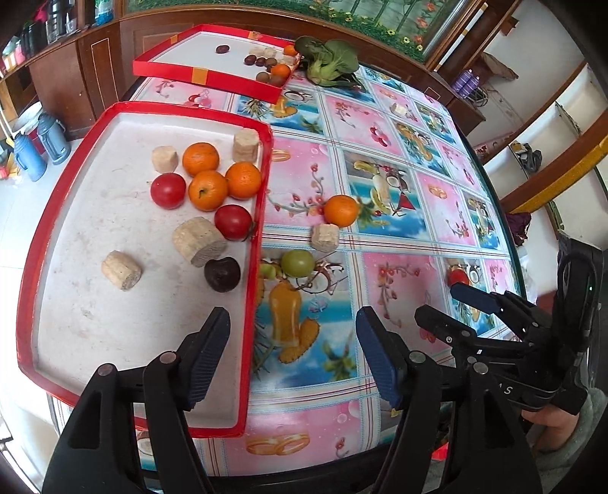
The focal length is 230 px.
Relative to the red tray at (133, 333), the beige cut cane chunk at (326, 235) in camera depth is farther.
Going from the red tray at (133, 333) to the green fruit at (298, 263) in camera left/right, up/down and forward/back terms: 5.1 in right, 2.1 in up and 2.0 in forward.
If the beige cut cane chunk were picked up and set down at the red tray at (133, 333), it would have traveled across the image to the left.
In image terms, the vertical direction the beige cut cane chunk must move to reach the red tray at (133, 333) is down.
